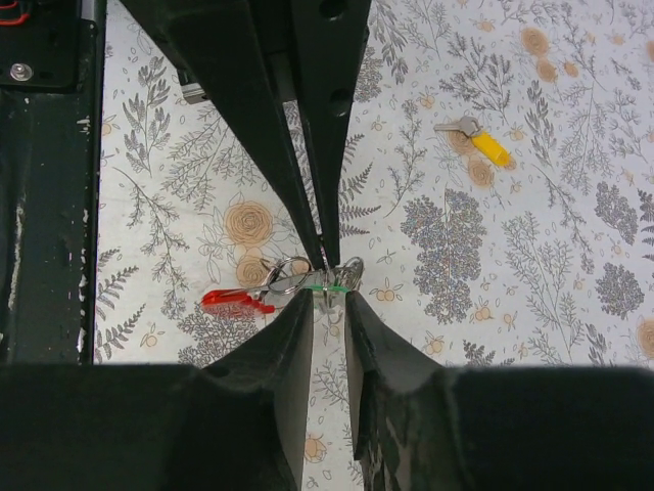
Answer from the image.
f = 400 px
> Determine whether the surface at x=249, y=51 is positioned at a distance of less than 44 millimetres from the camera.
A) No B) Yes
A
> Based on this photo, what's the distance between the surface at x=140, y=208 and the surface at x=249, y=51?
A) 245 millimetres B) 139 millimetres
A
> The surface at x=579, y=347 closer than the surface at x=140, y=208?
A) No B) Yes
A
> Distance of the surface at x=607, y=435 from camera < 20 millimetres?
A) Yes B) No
B
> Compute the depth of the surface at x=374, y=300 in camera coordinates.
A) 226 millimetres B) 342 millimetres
B
